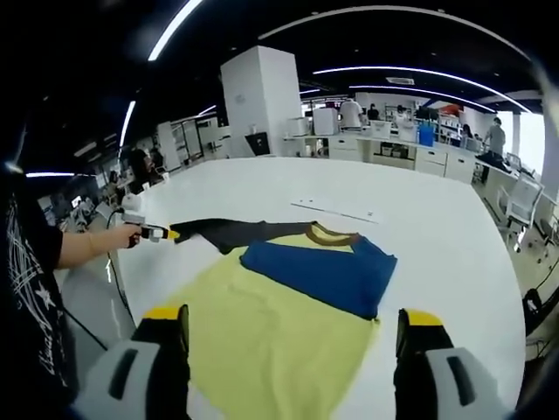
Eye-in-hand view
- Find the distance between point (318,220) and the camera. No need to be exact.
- 500 mm
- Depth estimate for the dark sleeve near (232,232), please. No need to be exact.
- 499 mm
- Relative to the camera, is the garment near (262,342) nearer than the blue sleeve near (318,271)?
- Yes
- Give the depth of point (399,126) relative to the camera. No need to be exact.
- 1744 mm
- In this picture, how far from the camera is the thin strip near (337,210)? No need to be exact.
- 536 mm
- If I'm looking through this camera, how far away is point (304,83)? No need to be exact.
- 4627 mm
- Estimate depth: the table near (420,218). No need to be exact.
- 439 mm
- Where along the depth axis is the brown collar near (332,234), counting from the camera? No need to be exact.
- 436 mm
